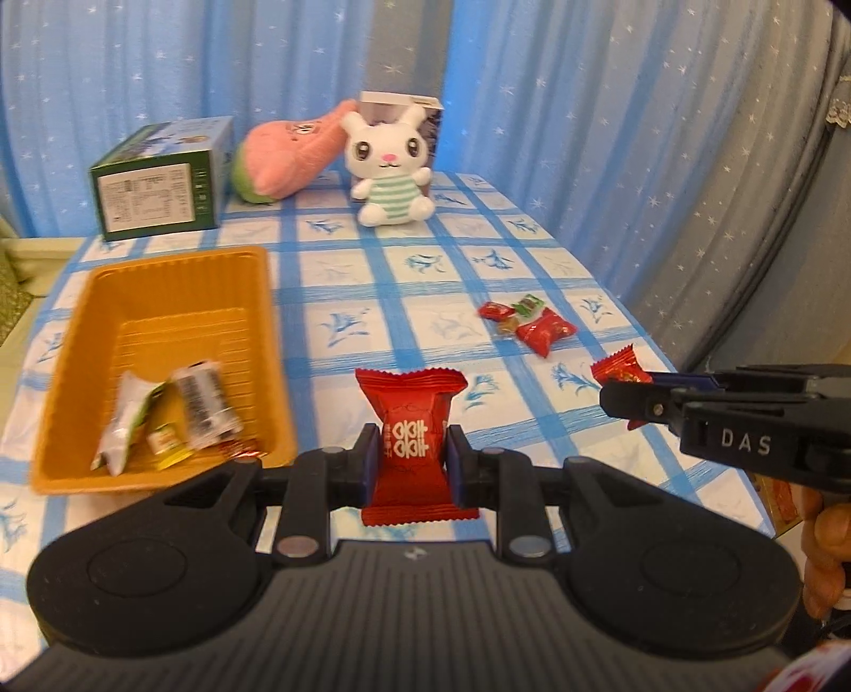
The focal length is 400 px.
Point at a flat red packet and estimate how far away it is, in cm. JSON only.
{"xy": [410, 442], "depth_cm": 13.6}
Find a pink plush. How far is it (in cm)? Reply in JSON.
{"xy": [290, 154], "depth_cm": 55.7}
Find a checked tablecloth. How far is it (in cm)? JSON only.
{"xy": [340, 287], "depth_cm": 47.2}
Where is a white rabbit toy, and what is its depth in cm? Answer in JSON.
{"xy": [385, 170], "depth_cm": 54.4}
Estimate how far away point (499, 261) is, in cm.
57.4
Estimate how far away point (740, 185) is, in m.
0.828
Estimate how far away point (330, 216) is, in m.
0.603
